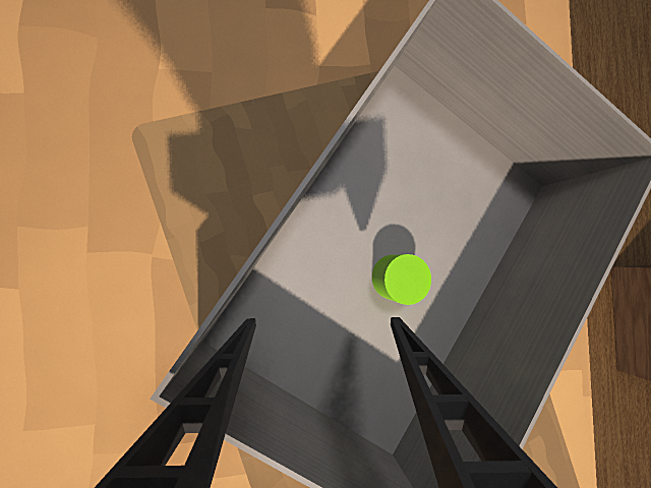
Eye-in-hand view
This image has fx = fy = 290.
3D distance between the cap near (402, 279) and the spot at pixel (449, 4) - 14.9 centimeters
the spot at pixel (449, 4) observed depth - 15.3 centimeters
distance camera to the spot at pixel (568, 9) - 24.2 centimeters
the bin near (456, 195) depth from viewpoint - 21.2 centimeters
the cap near (402, 279) distance from lens - 17.7 centimeters
distance from camera to the spot at pixel (502, 125) - 19.9 centimeters
the spot at pixel (568, 9) / the bin near (456, 195) distance - 19.2 centimeters
the spot at pixel (188, 18) z distance from camera - 18.6 centimeters
